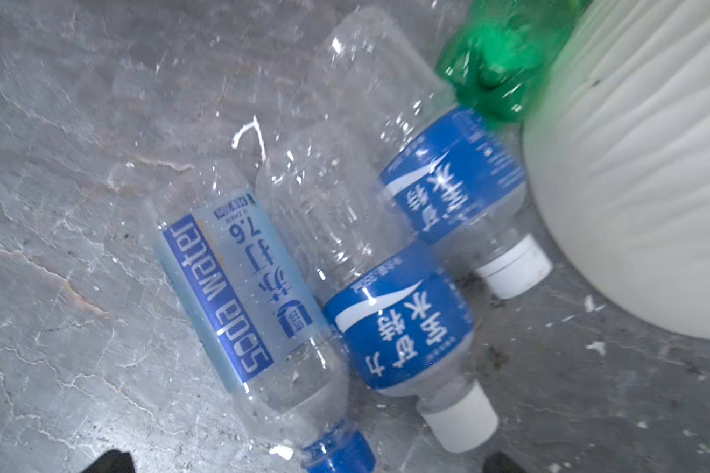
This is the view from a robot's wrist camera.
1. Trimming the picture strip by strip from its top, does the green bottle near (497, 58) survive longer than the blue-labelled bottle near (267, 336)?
no
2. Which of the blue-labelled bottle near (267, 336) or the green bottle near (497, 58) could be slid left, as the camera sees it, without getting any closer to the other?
the blue-labelled bottle
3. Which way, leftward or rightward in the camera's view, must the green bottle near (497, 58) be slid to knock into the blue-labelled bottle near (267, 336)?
leftward
